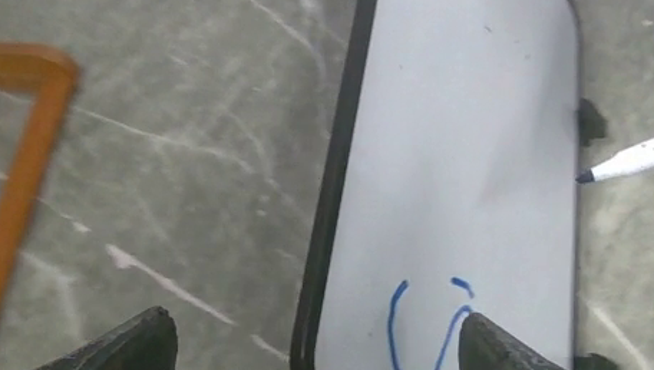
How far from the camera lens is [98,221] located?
40.4 cm

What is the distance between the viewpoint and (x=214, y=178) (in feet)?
1.36

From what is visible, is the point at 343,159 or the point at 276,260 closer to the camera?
the point at 343,159

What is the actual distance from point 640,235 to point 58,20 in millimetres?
443

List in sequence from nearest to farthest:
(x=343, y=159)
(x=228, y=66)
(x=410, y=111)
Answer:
(x=343, y=159), (x=410, y=111), (x=228, y=66)

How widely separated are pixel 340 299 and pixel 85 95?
0.34 meters

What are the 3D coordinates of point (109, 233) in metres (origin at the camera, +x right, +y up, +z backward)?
(-0.139, -0.031, -0.400)

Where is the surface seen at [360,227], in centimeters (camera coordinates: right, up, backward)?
(1.0, -1.3, -18.7)

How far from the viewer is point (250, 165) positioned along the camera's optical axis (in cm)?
41.7

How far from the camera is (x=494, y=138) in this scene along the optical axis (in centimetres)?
27.8

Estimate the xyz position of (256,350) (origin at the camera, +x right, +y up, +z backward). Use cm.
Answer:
(-4.1, -9.7, -35.6)

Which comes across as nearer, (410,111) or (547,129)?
(410,111)

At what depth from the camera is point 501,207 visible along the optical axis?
0.27 meters

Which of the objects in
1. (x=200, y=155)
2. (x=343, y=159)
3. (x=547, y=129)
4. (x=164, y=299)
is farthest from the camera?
(x=200, y=155)

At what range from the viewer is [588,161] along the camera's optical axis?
40.1cm

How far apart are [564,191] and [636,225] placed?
2.77 inches

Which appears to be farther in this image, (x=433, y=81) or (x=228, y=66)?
(x=228, y=66)

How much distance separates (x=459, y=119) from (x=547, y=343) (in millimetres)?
123

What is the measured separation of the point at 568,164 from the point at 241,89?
0.740 feet

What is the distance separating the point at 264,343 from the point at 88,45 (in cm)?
27.0

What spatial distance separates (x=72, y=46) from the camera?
1.570ft

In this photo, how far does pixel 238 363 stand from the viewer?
352 millimetres

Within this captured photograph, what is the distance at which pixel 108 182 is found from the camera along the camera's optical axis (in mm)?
418
